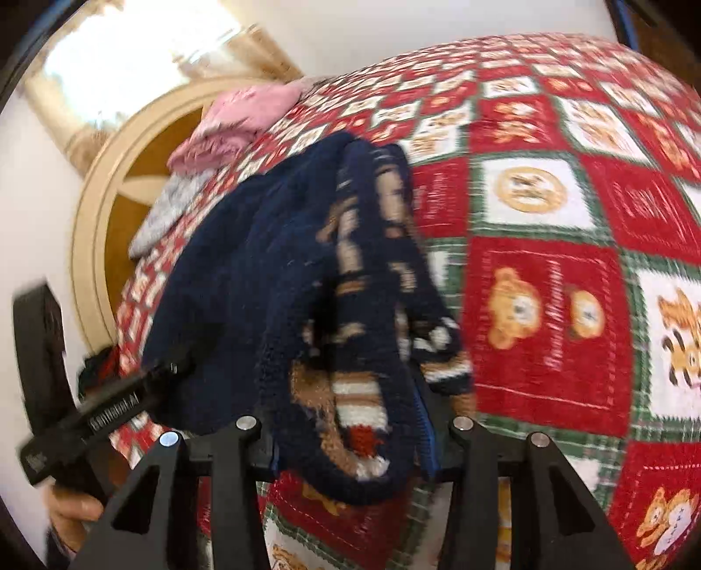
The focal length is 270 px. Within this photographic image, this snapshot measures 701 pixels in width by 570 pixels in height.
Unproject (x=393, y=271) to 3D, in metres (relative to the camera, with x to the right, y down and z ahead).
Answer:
(0.016, -0.012, 0.107)

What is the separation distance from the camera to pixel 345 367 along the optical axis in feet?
0.307

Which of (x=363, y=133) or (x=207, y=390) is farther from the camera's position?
(x=363, y=133)

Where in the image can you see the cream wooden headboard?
(101,211)

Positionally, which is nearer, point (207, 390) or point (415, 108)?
point (207, 390)

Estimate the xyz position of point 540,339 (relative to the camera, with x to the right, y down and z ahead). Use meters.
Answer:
(0.083, 0.016, 0.098)

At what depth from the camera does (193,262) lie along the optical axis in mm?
196

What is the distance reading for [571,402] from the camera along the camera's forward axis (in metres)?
0.078

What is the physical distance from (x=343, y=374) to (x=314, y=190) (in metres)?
0.121

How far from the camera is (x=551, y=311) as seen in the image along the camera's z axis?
0.330 feet

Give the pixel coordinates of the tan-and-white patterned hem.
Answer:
[359,395]

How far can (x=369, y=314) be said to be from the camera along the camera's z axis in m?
0.097

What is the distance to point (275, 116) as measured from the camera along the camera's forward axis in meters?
0.830

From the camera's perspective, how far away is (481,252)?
0.452 ft

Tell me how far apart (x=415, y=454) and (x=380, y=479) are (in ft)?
0.047

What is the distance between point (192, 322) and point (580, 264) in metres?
0.240

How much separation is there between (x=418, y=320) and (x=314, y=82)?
154.7 centimetres

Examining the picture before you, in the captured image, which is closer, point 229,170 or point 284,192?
point 284,192

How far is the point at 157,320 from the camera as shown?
0.175 meters
